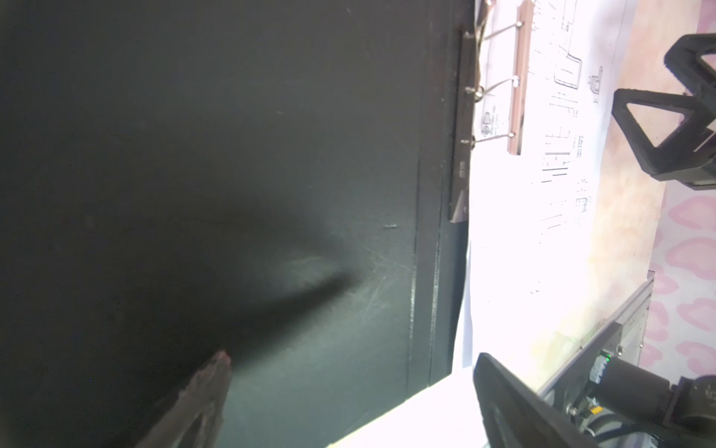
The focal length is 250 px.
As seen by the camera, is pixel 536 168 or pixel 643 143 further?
pixel 643 143

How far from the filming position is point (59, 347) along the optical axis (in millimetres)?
68

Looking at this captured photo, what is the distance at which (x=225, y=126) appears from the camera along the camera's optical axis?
79 millimetres

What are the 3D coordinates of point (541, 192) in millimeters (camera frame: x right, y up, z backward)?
(146, 22, -191)

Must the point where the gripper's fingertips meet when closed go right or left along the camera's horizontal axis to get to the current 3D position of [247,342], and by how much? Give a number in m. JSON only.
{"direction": "left", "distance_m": 0.038}

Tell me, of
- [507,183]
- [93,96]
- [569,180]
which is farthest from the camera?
[569,180]

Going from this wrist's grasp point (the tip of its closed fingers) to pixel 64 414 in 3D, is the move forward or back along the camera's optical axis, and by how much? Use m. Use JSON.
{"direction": "back", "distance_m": 0.023}

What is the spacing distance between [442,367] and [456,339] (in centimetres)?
1.9

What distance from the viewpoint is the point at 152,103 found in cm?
6.9

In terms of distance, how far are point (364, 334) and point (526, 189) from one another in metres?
0.15

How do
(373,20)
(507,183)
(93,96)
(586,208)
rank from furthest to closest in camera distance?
(586,208)
(507,183)
(373,20)
(93,96)

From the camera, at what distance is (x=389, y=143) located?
0.11 meters

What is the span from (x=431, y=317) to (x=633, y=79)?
319mm

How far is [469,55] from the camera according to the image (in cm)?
12.7

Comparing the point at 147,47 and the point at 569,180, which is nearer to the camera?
the point at 147,47

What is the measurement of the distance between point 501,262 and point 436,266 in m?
0.07

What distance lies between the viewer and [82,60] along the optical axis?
0.06m

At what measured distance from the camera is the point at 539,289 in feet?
0.72

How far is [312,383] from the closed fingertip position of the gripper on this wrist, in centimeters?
3.1

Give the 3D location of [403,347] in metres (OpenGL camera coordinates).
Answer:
(0.030, -0.065, -0.142)

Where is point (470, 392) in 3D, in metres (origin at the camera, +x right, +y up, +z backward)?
(0.093, -0.122, -0.193)

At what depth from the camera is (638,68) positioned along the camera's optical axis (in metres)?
0.25

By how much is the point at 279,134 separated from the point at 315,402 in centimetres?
11.1

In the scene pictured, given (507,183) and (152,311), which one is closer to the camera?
(152,311)

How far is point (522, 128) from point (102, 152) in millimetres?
206

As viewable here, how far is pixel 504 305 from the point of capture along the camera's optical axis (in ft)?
0.64

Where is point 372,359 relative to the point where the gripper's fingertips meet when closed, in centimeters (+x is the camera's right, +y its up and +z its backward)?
(1.2, -1.5, -3.6)
